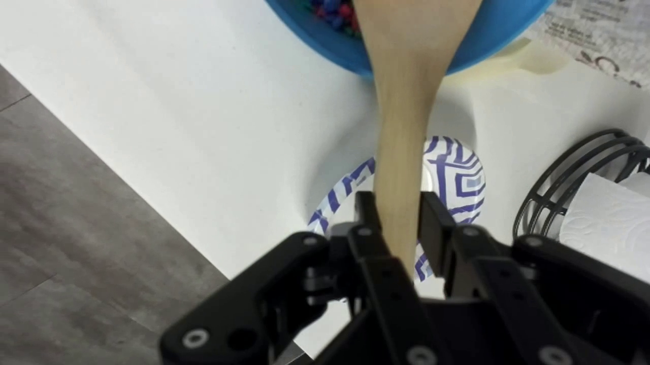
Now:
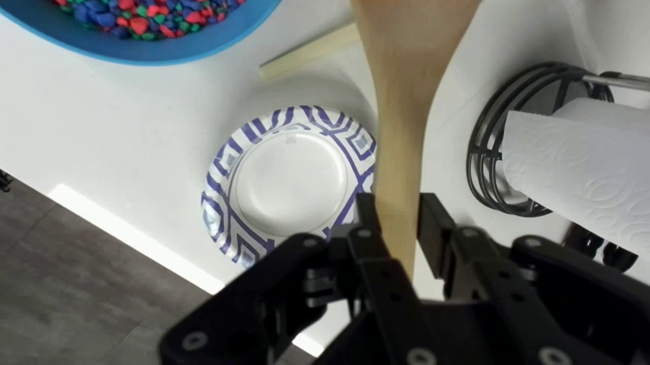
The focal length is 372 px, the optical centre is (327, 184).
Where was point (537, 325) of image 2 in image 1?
on the gripper
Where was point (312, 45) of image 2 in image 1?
[459, 71]
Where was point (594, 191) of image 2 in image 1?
out of view
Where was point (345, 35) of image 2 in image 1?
[492, 68]
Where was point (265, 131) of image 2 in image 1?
hidden
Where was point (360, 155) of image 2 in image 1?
[462, 192]
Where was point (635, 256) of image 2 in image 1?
hidden
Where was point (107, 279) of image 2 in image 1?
[23, 226]
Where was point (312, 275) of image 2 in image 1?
on the gripper
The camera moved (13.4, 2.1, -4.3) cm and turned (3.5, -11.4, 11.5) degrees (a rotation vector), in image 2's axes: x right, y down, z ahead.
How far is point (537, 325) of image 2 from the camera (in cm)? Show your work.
Match in image 1: it moves with the camera, so can't triangulate
Depth ≈ 7.7 cm
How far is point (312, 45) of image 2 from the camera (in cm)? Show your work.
Match in image 1: (459, 71)
Lens distortion: small
Corrected for the turn = (459, 71) rotated by (-3.5, 11.4, -11.5) degrees = (520, 53)
Shift in x = 520 − 312 = 208 px
Pixels from centre = 520 − 327 = 193 px
Depth = (focal length × move right − pixels from centre × move ahead) ÷ shift = (372 × 13.4 − 193 × (-4.3)) ÷ 208 = (4984.8 − (-829.9)) ÷ 208 = 5814.7 ÷ 208 = 28.0 cm
